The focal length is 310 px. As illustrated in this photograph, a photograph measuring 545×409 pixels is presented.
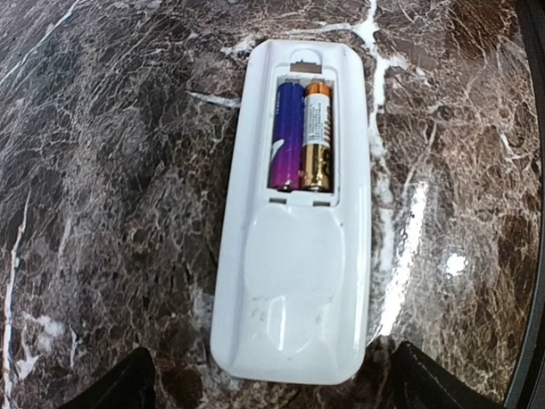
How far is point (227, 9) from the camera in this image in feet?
0.499

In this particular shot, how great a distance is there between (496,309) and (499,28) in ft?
0.603

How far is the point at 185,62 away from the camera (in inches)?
5.49

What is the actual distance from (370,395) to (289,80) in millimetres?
121

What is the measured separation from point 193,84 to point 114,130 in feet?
0.143

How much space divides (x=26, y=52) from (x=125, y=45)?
0.103m

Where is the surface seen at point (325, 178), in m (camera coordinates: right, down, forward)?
(0.017, -0.008, 0.098)

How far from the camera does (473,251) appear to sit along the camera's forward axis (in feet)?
0.348

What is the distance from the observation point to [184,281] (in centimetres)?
10.8

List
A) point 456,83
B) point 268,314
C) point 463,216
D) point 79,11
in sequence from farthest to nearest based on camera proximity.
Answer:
point 79,11 > point 456,83 > point 463,216 > point 268,314

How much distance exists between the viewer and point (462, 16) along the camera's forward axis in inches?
5.86

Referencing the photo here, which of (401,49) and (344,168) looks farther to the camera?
(401,49)

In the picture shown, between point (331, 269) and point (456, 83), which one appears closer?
point (331, 269)

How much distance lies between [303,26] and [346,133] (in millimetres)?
82

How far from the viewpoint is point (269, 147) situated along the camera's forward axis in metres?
0.102

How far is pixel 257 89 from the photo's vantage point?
11.1 centimetres

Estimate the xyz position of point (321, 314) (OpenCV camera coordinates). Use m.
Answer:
(0.014, 0.032, 0.084)

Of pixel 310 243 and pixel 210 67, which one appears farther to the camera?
pixel 210 67

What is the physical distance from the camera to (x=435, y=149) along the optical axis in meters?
0.120

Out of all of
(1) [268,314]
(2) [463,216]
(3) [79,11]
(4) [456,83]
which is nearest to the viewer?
(1) [268,314]

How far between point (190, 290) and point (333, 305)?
0.173 ft

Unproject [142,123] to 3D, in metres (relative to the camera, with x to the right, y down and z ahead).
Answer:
(-0.060, -0.037, 0.130)

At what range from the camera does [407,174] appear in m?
0.117
